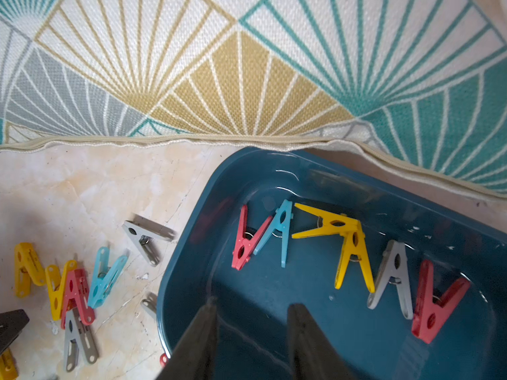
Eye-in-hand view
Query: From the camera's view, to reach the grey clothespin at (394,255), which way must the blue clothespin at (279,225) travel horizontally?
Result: right
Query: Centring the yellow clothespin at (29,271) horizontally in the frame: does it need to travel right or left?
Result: right
